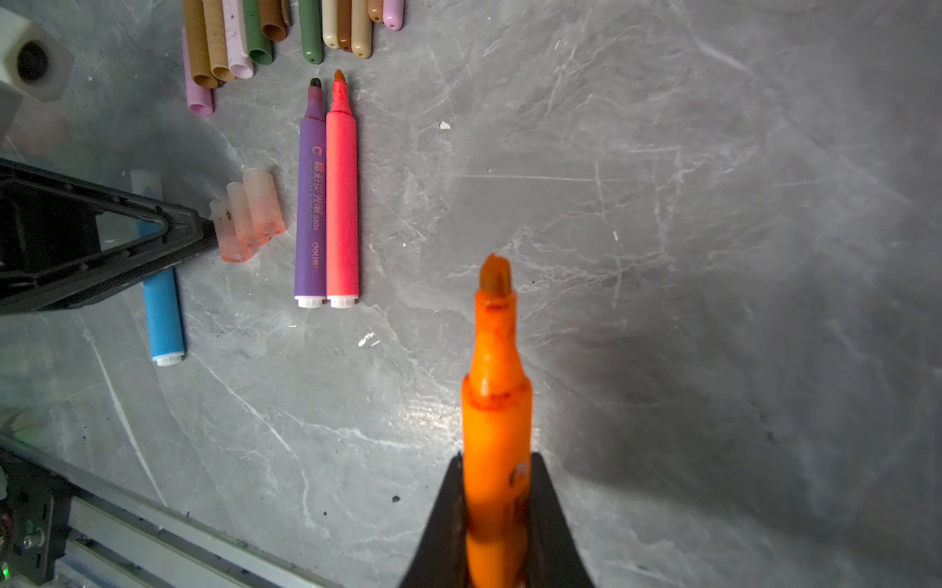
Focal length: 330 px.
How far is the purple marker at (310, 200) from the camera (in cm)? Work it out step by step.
Physical size ≈ 11.9 cm
Opposite edges: (310, 84), (310, 307)
Size in pixels = 307 − 84 = 223 px
Depth = focal length × physical size ÷ size in pixels = 330 × 11.9 ÷ 223 = 17.6 cm
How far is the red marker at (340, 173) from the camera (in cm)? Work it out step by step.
Physical size ≈ 12.3 cm
Opposite edges: (339, 70), (343, 307)
Size in pixels = √((343 − 339)² + (307 − 70)²) = 237 px
Depth = focal length × physical size ÷ size in pixels = 330 × 12.3 ÷ 237 = 17.1 cm
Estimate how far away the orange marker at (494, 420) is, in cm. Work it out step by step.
Physical size ≈ 1.3 cm
Opposite edges: (462, 420), (531, 420)
Size in pixels = 531 − 462 = 69 px
Depth = focal length × physical size ÷ size in pixels = 330 × 1.3 ÷ 69 = 6.2 cm
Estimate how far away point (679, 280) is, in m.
0.132
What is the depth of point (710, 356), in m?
0.127
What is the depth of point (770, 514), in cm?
11.8
